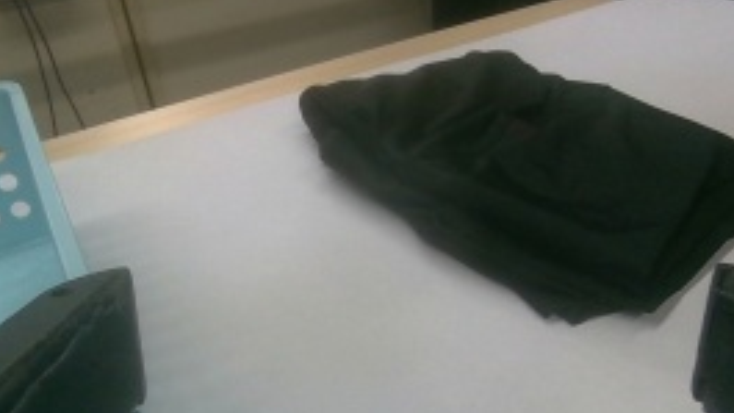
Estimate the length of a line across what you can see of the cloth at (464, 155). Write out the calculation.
Real size ≈ 24.1 cm
Edge pixels: (305, 90), (713, 257)
Size in pixels = √((713 − 305)² + (257 − 90)²) = 441 px
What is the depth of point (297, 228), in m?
0.315
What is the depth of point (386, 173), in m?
0.312
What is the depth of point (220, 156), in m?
0.386
